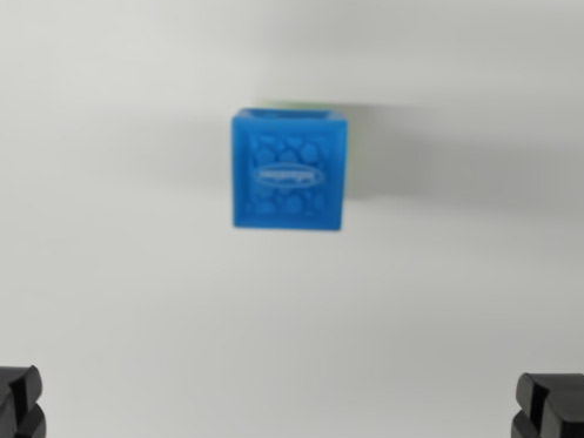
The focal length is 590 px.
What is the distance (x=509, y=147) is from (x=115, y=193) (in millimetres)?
255

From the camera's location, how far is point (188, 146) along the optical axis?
38.1cm

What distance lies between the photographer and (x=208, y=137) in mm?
380

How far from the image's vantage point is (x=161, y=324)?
0.416 m

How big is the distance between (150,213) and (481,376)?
0.845 ft

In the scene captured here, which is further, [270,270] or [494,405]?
[494,405]

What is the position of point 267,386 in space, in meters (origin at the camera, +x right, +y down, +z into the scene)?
(-0.018, 0.121, 0.428)

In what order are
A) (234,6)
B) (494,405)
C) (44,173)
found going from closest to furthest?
(234,6) < (44,173) < (494,405)

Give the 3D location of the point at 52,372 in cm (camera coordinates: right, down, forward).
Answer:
(-17.2, 11.0, 42.7)

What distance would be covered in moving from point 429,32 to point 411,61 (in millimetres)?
19

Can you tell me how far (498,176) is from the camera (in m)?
0.385

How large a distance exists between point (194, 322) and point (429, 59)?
233 mm

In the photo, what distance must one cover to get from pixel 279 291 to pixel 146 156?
4.97 inches

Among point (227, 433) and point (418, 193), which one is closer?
point (418, 193)

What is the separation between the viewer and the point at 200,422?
0.436m

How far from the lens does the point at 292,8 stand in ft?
1.177

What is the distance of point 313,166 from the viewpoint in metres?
0.280

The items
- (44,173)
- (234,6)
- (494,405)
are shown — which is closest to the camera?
(234,6)

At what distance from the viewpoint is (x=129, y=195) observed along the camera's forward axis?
39.1 centimetres

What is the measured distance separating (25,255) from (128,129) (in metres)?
0.114

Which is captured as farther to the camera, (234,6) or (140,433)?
(140,433)

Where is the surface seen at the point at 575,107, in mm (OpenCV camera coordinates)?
(176, -69, 373)

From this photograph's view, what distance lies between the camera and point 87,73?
1.214 feet
